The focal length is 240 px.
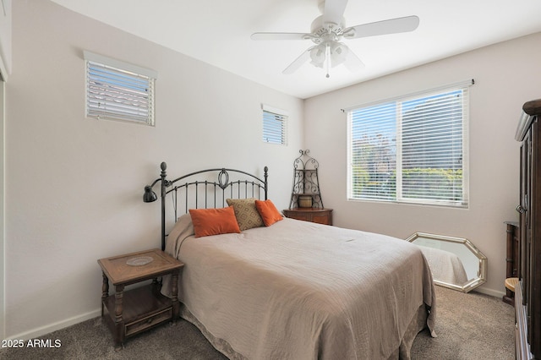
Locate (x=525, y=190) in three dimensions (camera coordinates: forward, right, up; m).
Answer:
(1.12, 1.19, -0.05)

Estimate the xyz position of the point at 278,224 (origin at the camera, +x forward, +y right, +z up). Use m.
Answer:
(2.97, 0.10, -0.55)

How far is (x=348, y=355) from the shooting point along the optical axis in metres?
1.16

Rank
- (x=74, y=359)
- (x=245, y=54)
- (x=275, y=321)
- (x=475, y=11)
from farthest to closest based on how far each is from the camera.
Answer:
(x=245, y=54)
(x=475, y=11)
(x=74, y=359)
(x=275, y=321)

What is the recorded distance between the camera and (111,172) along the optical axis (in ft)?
7.59

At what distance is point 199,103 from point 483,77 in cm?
325

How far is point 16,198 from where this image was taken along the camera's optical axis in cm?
188

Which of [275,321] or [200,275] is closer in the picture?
[275,321]

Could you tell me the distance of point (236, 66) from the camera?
3.13 meters

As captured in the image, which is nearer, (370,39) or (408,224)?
(370,39)

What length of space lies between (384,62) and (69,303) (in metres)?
4.20

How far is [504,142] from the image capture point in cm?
255

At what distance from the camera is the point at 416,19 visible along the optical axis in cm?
165

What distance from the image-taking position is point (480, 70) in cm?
268

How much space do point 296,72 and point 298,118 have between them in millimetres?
1171

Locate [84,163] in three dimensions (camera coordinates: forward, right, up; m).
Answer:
(2.18, -1.68, 0.15)

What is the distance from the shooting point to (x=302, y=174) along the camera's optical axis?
4453 millimetres

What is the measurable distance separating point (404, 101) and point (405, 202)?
4.53ft

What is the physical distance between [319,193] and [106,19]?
358 cm

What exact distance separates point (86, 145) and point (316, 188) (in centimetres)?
331

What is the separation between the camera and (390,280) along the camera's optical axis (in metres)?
1.60

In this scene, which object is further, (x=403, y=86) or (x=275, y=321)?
(x=403, y=86)

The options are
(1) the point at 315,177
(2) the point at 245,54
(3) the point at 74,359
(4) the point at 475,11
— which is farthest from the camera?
(1) the point at 315,177
